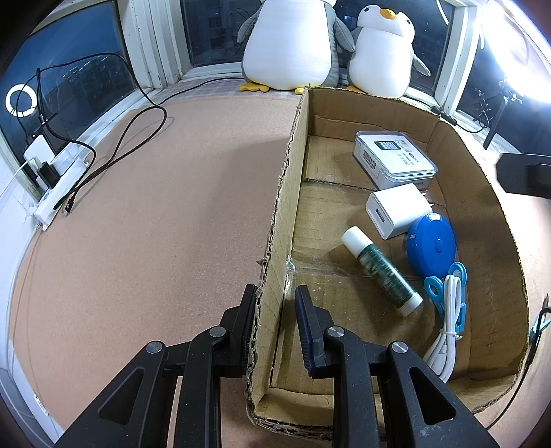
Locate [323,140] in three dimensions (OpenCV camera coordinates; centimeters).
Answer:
(5.2, -10.5, 21.6)

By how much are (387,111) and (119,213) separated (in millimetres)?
309

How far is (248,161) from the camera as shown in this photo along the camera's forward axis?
20.6 cm

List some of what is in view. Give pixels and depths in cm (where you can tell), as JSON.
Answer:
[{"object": "glue stick", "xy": [382, 272], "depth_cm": 12.1}, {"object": "cardboard box", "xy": [482, 193]}]

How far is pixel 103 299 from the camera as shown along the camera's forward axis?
5.14 inches

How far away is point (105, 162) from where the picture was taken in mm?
232

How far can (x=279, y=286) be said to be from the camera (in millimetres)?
110

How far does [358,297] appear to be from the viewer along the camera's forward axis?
4.97 inches

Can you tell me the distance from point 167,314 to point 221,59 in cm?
57.7

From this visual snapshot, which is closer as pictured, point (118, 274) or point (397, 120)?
point (118, 274)

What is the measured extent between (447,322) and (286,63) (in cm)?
38.7

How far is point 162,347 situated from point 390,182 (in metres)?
0.19

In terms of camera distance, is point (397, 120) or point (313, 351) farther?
point (397, 120)

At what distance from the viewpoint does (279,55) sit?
0.835 feet

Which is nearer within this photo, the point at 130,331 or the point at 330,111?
the point at 130,331

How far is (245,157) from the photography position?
0.21 m

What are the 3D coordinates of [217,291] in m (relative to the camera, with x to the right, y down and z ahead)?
(-0.041, 0.039, 0.138)

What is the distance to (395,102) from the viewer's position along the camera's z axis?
0.555 ft
